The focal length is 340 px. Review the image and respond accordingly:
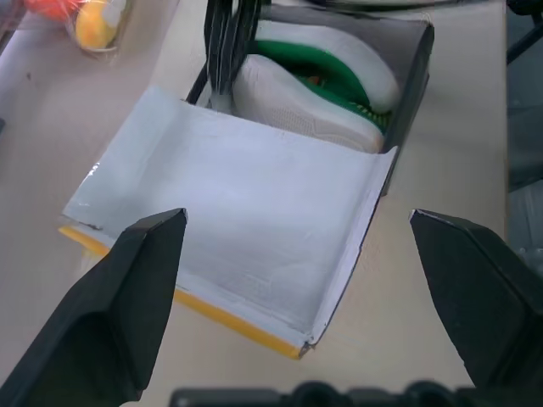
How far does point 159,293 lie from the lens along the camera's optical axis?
0.080 m

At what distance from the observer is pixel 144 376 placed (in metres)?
0.071

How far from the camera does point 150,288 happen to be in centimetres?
7.4

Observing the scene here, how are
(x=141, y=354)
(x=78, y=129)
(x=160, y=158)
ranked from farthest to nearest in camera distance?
(x=78, y=129)
(x=160, y=158)
(x=141, y=354)

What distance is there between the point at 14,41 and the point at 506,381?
1.828 ft

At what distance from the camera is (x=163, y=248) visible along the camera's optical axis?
3.27 inches

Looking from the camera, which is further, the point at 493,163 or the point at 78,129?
the point at 78,129

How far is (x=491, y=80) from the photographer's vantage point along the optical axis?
0.893 ft

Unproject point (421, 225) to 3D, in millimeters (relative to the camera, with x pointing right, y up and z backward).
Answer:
(43, -6, -95)

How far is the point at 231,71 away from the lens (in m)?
0.253

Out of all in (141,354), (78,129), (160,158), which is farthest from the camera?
(78,129)

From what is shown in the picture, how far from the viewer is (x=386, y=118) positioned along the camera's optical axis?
25.5 centimetres

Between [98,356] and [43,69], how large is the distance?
44.3 centimetres

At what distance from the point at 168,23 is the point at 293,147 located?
0.257 metres

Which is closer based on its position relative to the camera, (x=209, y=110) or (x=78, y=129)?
(x=209, y=110)

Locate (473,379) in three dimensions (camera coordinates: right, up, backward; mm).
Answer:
(45, -39, -73)

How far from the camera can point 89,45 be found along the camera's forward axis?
367 mm

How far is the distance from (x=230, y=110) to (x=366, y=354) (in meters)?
0.208

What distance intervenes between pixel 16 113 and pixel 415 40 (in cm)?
41.7

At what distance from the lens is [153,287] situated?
7.6cm

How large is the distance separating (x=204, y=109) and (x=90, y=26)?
21.1 centimetres

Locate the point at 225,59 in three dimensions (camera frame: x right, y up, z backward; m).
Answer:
(-0.035, 0.110, -0.250)

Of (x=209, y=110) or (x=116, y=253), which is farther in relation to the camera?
(x=209, y=110)
